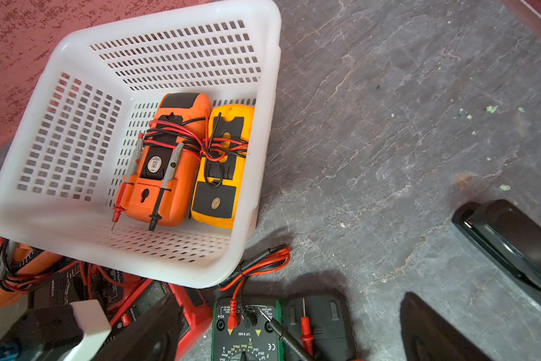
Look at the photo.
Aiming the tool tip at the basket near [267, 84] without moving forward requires two centimetres left and seven centimetres up.
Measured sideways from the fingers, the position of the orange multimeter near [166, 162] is fifteen centimetres left.
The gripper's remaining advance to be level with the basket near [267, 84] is fifteen centimetres.
